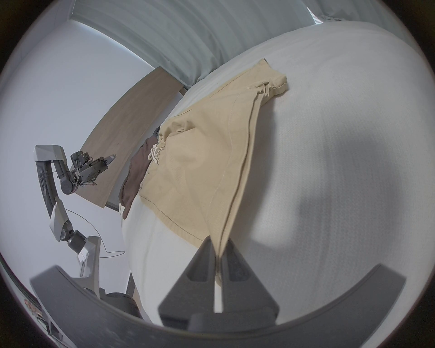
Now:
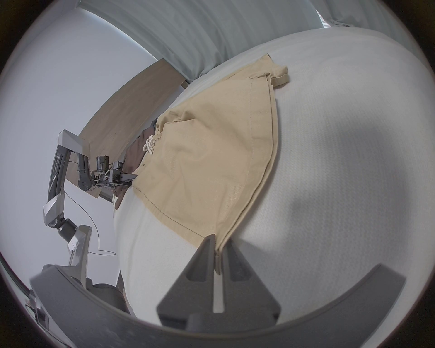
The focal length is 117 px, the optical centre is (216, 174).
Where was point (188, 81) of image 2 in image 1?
[186, 88]
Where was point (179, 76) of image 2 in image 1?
[176, 83]
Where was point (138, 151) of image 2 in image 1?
[143, 161]
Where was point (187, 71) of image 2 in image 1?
[184, 77]
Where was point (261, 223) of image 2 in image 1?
[268, 228]
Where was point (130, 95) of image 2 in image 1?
[130, 105]
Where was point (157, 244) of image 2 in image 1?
[171, 252]
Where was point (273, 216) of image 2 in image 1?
[278, 222]
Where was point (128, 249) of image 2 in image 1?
[140, 257]
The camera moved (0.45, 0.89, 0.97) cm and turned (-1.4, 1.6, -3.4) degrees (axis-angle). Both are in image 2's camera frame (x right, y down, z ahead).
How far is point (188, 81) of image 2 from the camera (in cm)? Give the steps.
Same point in image 1: (186, 88)
Lens distortion: too large to triangulate
Depth by eye ≈ 115.3 cm
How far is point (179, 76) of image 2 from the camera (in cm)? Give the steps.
Same point in image 1: (176, 83)
Lens distortion: too large to triangulate
Depth by eye ≈ 106.4 cm
